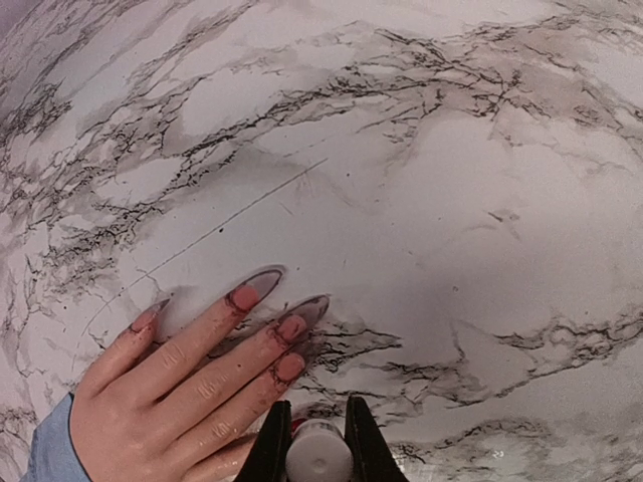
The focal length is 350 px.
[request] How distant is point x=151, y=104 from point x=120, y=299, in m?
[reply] 0.13 meters
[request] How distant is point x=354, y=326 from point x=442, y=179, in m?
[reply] 0.07 meters
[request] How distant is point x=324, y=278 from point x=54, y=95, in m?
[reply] 0.32 meters
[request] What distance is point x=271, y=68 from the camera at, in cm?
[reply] 18 centimeters
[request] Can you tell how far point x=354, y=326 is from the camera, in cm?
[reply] 14 centimeters
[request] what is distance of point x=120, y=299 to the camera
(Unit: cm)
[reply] 18 centimeters
